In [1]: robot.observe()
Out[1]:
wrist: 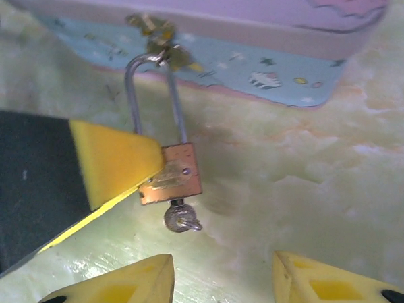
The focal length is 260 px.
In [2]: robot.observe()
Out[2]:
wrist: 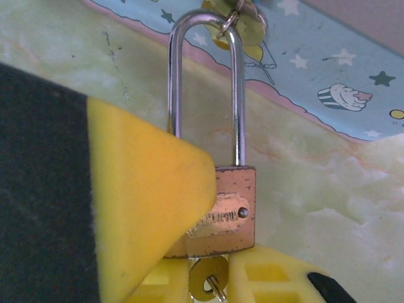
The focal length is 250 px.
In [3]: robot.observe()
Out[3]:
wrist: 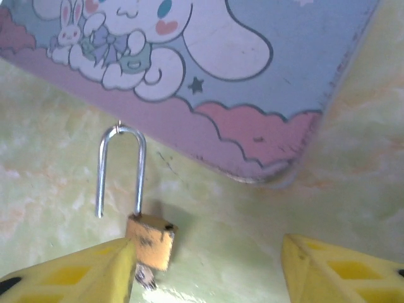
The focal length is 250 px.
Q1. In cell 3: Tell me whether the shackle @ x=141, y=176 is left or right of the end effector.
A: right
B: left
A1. B

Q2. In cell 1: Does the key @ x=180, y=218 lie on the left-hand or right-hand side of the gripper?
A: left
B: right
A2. A

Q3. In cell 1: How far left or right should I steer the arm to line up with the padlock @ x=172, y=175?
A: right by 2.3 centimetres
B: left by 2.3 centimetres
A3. B

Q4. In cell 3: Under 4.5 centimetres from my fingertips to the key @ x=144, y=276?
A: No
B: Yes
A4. A

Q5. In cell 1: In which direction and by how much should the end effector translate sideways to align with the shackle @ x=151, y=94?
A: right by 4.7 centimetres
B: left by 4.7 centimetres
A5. B

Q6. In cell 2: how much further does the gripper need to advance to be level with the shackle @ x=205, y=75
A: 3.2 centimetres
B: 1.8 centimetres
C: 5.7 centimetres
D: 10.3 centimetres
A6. C

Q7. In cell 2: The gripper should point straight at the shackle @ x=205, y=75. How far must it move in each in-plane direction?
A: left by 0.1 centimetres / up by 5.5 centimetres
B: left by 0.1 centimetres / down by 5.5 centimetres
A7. A

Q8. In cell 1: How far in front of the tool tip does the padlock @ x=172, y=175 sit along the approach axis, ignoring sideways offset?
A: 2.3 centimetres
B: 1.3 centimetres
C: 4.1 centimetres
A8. C

